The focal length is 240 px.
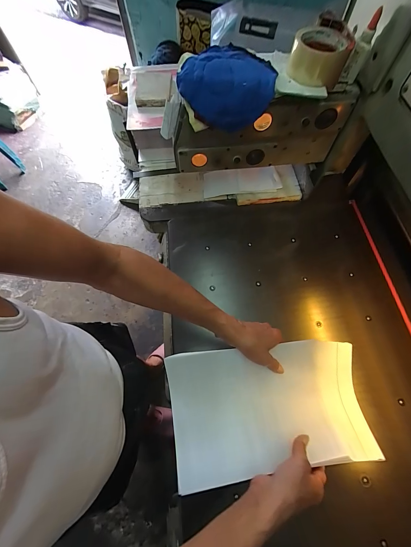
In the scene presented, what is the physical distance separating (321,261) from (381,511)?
500mm

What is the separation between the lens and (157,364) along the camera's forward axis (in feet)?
4.168

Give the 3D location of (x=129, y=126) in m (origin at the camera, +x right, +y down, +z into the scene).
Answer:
(-0.215, -0.414, 0.674)

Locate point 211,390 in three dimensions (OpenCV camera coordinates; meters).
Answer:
(0.012, 0.221, 0.453)

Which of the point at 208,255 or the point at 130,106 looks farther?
the point at 130,106

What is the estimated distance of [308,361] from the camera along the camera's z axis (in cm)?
45.1

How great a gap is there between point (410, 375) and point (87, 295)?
1.574 meters

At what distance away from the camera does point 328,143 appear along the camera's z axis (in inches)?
23.02

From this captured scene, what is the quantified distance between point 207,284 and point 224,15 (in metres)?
1.098

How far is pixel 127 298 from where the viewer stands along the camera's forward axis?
14.80 inches

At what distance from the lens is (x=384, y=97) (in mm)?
431

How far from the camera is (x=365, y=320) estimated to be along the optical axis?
0.562 m

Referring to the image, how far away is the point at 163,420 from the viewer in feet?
3.900

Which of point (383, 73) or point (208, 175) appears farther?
point (208, 175)

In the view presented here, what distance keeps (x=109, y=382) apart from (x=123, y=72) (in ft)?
6.180

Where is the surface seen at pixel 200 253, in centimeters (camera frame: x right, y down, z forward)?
(-1.5, -5.3, 63.9)

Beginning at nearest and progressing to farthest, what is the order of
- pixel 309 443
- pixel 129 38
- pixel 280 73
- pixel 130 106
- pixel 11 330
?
1. pixel 11 330
2. pixel 309 443
3. pixel 280 73
4. pixel 130 106
5. pixel 129 38

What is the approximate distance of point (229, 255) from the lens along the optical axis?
637 mm

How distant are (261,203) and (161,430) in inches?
45.35

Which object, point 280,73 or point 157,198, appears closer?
point 280,73

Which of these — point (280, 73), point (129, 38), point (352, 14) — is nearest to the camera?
point (280, 73)

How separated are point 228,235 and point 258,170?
20.0 cm

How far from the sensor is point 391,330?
1.774 ft
